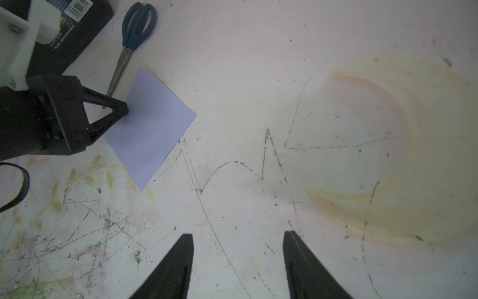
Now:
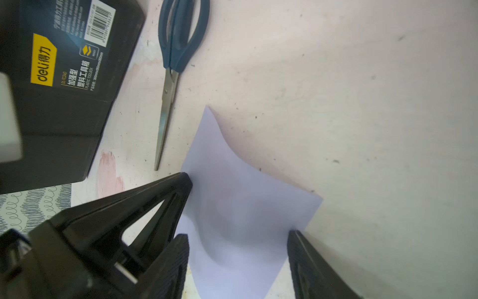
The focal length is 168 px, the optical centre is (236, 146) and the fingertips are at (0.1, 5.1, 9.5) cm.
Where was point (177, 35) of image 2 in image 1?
[135, 29]
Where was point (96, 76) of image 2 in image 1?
[63, 39]
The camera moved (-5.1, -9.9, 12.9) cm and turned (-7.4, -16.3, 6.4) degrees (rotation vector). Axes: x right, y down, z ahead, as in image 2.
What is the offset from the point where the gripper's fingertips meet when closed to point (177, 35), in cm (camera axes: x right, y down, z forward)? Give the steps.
In image 1: (135, 29)
Lens distortion: small, but non-square pixels can throw off triangulation
Estimated depth ≈ 14.9 cm
Right of the camera ≈ -5.3 cm
Down from the camera ≈ -9.2 cm
Offset = (right, down, depth) − fingertips = (-5.3, -9.2, 14.9) − (0.1, 5.1, 9.5) = (-5.4, -14.3, 5.4) cm
Would closing now pinch that exact spot? no
